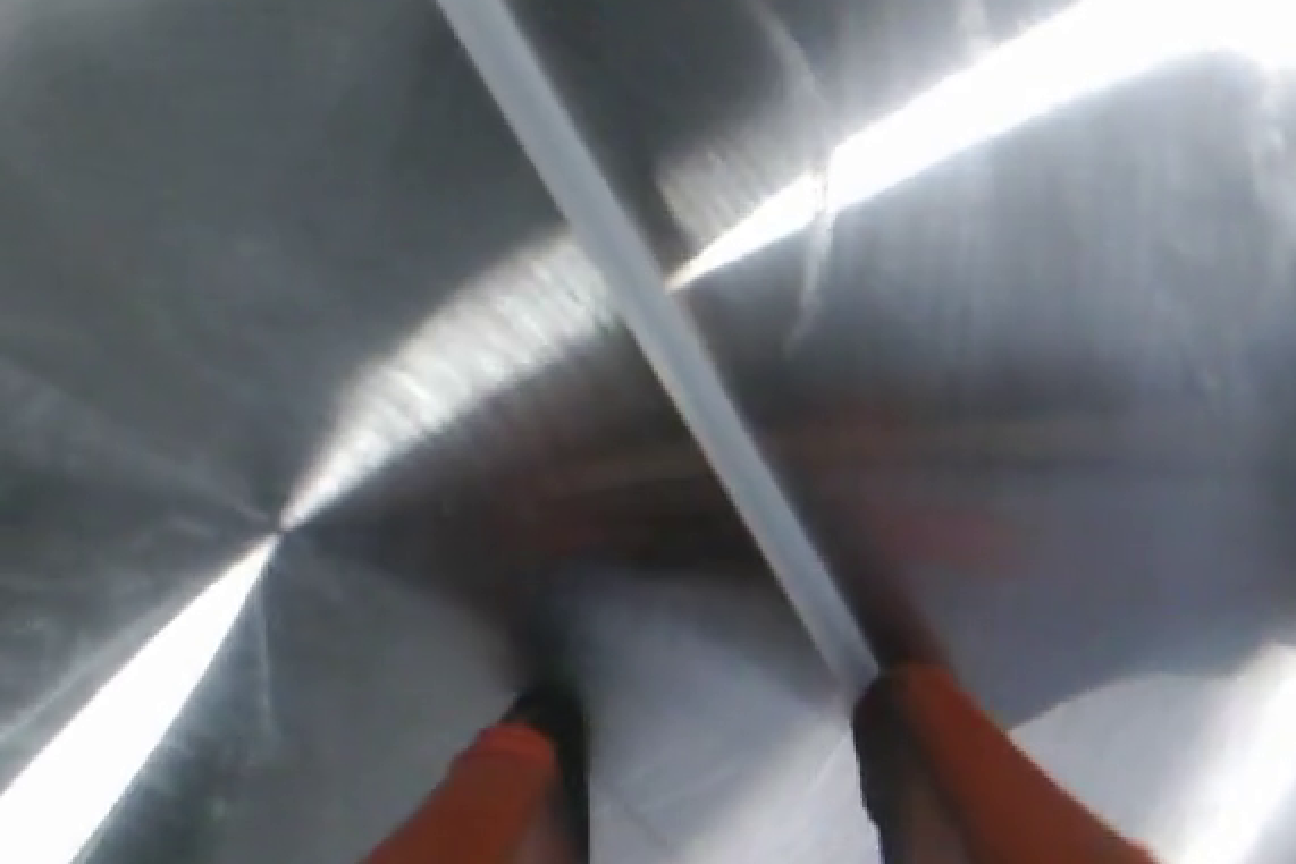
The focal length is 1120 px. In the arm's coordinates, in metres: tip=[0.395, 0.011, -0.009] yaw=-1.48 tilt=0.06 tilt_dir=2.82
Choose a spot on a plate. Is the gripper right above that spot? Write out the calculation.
Plate: pixel (228, 239)
Spot straight below the gripper: (738, 765)
Error right in the image ≈ -0.048 m
Error up in the image ≈ 0.057 m
Image right, in the arm's axes = (cos(yaw), sin(yaw)) = (cos(-1.48), sin(-1.48)) = (0.091, -0.996)
Image up, in the arm's axes = (-sin(yaw), cos(yaw)) = (0.996, 0.091)
Move = error right × image right + error up × image up = -0.048 × (0.091, -0.996) + 0.057 × (0.996, 0.091) = (0.052, 0.053) m
Target = tip + move = (0.395, 0.011) + (0.052, 0.053) = (0.447, 0.064) m
Distance to move = √(0.052² + 0.053²) = 0.074 m
Lined up (within 0.02 m)? 0.074 ≥ 0.02, so no
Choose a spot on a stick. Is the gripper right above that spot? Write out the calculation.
Stick: pixel (636, 307)
Spot straight below the gripper: (738, 765)
Error right in the image ≈ -0.011 m
Error up in the image ≈ 0.051 m
Image right, in the arm's axes = (cos(yaw), sin(yaw)) = (cos(-1.48), sin(-1.48)) = (0.091, -0.996)
Image up, in the arm's axes = (-sin(yaw), cos(yaw)) = (0.996, 0.091)
Move = error right × image right + error up × image up = -0.011 × (0.091, -0.996) + 0.051 × (0.996, 0.091) = (0.050, 0.016) m
Target = tip + move = (0.395, 0.011) + (0.050, 0.016) = (0.445, 0.027) m
Distance to move = √(0.050² + 0.016²) = 0.052 m
Lined up (within 0.02 m)? 0.052 ≥ 0.02, so no
